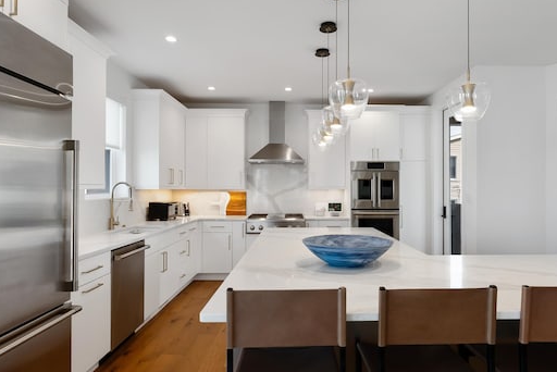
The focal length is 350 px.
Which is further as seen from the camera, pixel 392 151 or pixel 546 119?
pixel 392 151

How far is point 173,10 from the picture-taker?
8.91ft

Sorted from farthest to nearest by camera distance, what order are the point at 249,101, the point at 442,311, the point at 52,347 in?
the point at 249,101, the point at 52,347, the point at 442,311

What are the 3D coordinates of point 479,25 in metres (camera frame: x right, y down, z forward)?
(1.68, -1.34, 2.85)

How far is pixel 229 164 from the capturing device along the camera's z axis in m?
5.33

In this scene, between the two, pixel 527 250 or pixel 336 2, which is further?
pixel 527 250

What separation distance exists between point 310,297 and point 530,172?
148 inches

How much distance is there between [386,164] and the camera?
5.09 meters

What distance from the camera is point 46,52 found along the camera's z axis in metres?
1.82

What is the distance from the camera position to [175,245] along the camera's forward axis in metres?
4.22

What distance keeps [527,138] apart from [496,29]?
151cm

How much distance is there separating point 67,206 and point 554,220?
4.56 m

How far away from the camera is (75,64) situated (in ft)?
8.45

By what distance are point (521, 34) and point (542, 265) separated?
2185 mm

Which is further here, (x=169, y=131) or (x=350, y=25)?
(x=169, y=131)

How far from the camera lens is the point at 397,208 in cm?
501

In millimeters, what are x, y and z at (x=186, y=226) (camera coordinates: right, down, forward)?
(-1159, 520, 4599)

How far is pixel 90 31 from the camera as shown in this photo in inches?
122

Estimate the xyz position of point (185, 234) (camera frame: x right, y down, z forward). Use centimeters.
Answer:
(-116, 61, 455)

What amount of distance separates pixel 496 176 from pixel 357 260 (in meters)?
2.89

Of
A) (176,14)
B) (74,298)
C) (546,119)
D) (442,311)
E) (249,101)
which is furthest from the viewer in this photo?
(249,101)

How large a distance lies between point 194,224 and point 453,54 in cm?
372

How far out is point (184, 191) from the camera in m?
5.70
